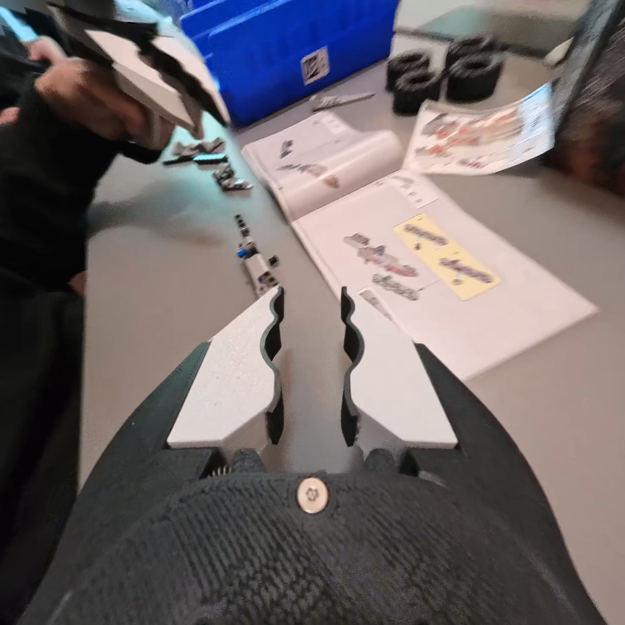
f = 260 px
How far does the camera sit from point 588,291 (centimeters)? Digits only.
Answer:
16
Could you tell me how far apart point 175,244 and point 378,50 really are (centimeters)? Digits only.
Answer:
43
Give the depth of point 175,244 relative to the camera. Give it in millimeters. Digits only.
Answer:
283
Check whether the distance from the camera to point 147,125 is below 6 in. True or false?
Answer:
False
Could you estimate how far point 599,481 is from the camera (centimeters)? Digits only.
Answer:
12
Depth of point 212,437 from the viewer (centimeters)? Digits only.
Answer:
6
